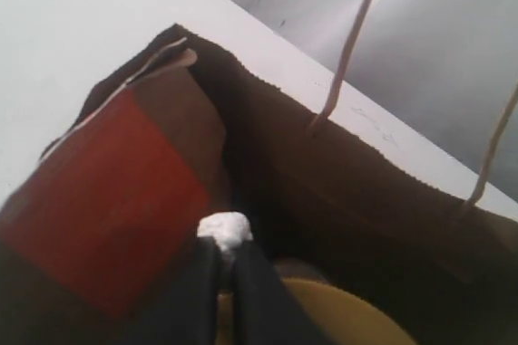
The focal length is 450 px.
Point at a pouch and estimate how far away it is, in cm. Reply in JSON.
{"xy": [112, 208], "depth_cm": 16.4}
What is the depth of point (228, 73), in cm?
18.4
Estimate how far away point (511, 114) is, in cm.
54.7
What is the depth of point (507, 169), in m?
0.60
